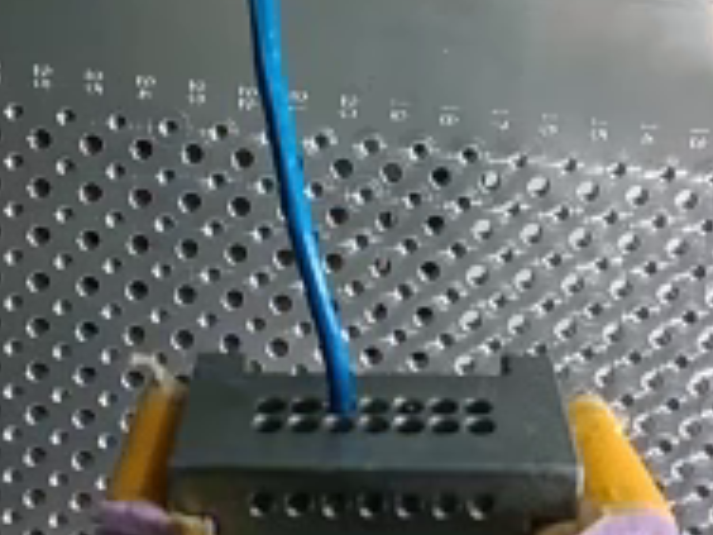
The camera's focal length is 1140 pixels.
I'd like the distance from the camera to the point at column 339, row 43. Measure in m.
0.44 meters.
What is the distance between the camera and the point at column 1, row 286, in m?
0.47 meters.
Check: the point at column 616, row 407 nearer than 0.2 meters to camera? Yes or no?
No.
